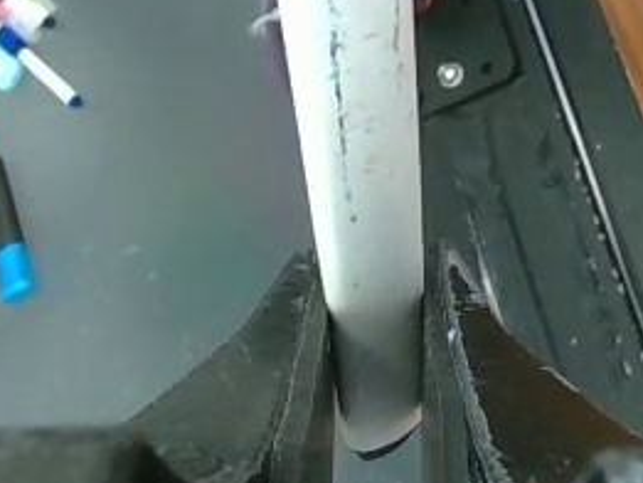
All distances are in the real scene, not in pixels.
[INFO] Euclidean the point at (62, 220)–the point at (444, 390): 0.588 m
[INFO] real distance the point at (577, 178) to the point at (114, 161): 0.308 m
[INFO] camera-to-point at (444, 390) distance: 0.090 m
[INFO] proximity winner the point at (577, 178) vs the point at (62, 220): the point at (577, 178)
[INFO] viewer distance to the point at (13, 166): 0.684 m
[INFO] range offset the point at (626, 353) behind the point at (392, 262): 0.321 m
